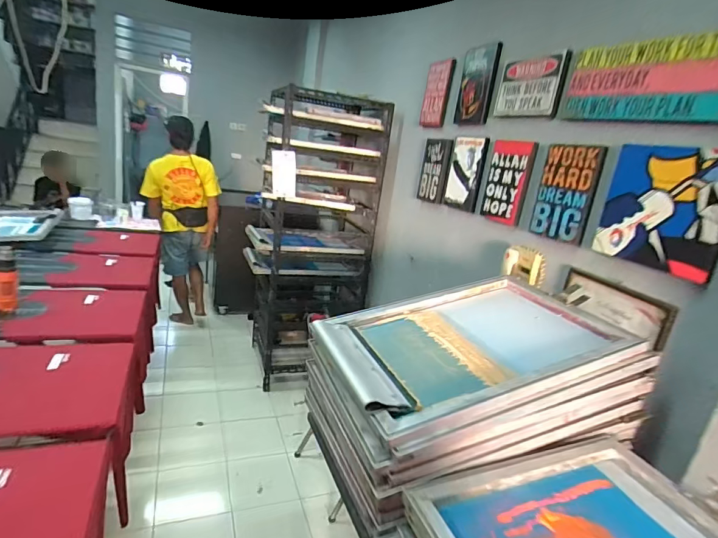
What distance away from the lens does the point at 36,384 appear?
1.18 meters

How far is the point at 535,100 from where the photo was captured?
61.60 inches

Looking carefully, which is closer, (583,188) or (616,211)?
(616,211)

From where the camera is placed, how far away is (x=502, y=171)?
1.73 meters

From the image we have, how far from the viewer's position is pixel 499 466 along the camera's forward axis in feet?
2.68

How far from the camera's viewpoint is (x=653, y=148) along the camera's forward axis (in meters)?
1.14

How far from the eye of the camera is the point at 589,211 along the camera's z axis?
1.33m

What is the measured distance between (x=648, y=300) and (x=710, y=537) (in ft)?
1.87

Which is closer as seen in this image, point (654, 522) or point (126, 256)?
point (654, 522)

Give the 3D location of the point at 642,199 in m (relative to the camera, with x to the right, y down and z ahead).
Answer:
(0.765, -0.188, 1.141)

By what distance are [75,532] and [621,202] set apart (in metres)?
1.51

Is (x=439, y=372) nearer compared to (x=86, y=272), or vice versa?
(x=439, y=372)

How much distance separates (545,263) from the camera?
151.8cm

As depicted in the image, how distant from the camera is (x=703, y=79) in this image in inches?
39.65

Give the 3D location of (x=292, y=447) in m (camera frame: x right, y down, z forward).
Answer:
(-0.385, 1.031, 2.447)

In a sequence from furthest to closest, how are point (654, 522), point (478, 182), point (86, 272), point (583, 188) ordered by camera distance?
1. point (86, 272)
2. point (478, 182)
3. point (583, 188)
4. point (654, 522)

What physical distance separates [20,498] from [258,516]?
133.6 centimetres

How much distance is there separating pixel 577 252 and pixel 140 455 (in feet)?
7.33

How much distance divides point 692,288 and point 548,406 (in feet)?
1.68

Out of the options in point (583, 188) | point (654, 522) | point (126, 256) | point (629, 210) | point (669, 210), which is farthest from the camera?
point (126, 256)

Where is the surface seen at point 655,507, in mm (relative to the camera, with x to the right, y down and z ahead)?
(578, 465, 825)

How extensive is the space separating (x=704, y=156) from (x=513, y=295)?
57.6 cm

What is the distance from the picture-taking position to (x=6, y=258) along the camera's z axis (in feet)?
5.09
